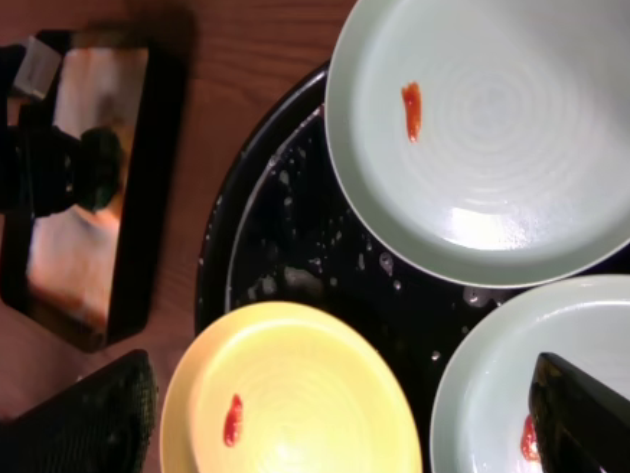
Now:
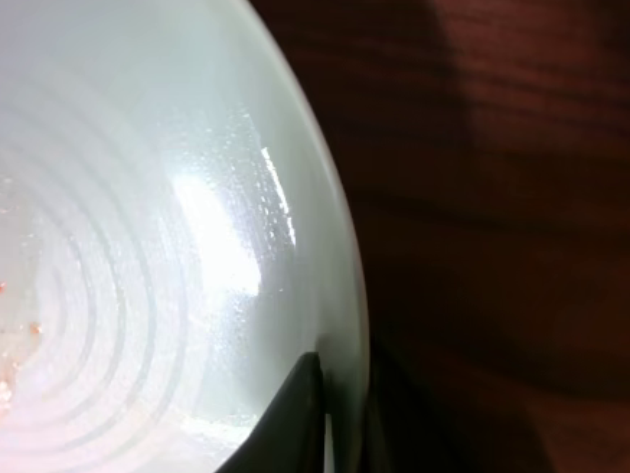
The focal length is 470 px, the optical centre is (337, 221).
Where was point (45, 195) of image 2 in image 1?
[505, 54]
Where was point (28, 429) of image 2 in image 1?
[500, 168]
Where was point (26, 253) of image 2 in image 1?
[497, 82]
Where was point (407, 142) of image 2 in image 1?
out of view
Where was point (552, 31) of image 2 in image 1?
out of view
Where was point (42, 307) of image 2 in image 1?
[506, 106]
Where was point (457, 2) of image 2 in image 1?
out of view
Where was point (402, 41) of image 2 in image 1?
out of view
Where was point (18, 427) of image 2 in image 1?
[495, 168]
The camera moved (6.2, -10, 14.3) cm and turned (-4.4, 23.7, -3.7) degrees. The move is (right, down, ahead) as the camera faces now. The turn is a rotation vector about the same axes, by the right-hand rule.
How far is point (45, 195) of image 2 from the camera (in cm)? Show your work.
In image 1: (505, 54)
Lens distortion: small
Without the rotation = (505, 54) rotated by (4.4, -23.7, 3.7) degrees = (317, 28)
Shift in x = 317 - 45 = 272 px
Pixels from centre = 317 - 337 = -20 px
Depth = (focal length * move right - pixels from centre * move ahead) / shift = (470 * 6.2 - (-20) * 14.3) / 272 = (2914 - (-286)) / 272 = 3200 / 272 = 11.8 cm
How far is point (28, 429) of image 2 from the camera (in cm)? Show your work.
In image 1: (500, 168)
Lens distortion: small
Without the rotation = (500, 168) rotated by (4.4, -23.7, 3.7) degrees = (304, 139)
Shift in y = 139 - 429 = -290 px
Pixels from centre = 139 - 221 = -82 px
Depth = (focal length * move down - pixels from centre * move ahead) / shift = (470 * (-10) - (-82) * 14.3) / (-290) = (-4700 - (-1172.6)) / (-290) = -3527.4 / (-290) = 12.2 cm
